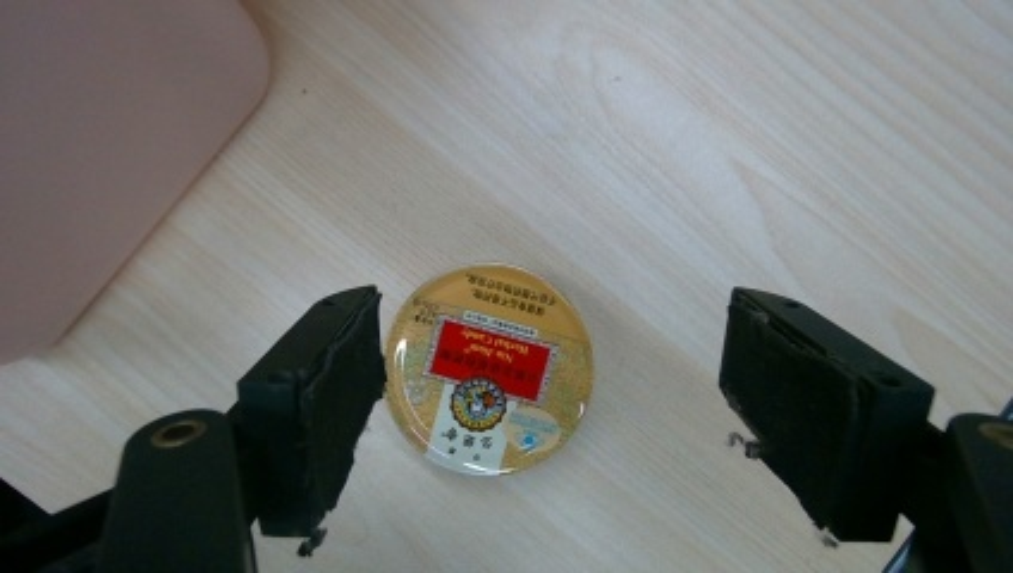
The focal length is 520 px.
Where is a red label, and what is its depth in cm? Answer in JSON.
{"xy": [488, 368], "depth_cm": 16.8}
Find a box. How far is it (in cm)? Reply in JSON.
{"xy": [106, 144], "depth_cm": 13.6}
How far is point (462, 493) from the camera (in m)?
0.191
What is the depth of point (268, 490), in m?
0.068
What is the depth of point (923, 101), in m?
0.203
